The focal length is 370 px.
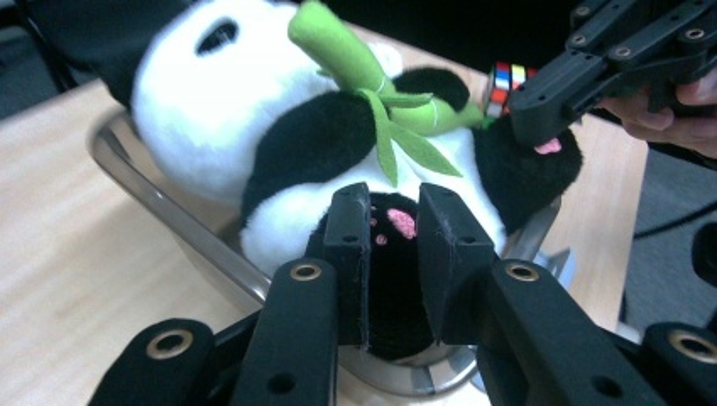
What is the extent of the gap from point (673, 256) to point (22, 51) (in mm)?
2591

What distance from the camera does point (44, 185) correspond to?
339 millimetres

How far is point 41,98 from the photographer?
4.556 ft

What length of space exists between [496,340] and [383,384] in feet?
0.27

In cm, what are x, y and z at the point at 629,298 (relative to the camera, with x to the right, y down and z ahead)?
(74.9, 26.2, 100.5)

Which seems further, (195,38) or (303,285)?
(195,38)

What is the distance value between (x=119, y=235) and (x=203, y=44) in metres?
0.22

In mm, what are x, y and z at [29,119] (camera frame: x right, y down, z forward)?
(-358, -92, 396)

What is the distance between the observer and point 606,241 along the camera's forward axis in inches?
13.61

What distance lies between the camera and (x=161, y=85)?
15.9 centimetres

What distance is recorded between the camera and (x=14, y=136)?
0.38m

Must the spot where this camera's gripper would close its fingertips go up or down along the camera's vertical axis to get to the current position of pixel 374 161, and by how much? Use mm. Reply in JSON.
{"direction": "up", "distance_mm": 24}

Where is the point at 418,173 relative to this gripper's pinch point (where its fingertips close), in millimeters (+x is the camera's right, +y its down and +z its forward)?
(15, -20, 39)

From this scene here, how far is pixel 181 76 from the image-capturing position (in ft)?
0.52

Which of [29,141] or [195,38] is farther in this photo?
[29,141]

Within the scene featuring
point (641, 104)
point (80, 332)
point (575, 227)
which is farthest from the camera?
point (575, 227)

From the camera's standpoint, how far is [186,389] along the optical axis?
48 mm

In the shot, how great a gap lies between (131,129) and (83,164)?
198 millimetres

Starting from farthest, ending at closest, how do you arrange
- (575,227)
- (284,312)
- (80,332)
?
(575,227), (80,332), (284,312)

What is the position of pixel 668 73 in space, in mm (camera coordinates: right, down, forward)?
(124, -52, 146)

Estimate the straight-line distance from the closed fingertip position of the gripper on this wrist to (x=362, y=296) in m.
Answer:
0.04

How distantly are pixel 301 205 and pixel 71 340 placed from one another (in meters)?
0.23

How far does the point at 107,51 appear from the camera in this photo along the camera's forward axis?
0.85 meters

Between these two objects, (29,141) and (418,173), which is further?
(29,141)

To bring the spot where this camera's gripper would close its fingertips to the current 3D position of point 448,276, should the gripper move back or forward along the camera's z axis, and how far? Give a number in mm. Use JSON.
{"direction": "back", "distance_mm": 38}

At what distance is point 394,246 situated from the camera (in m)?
0.11
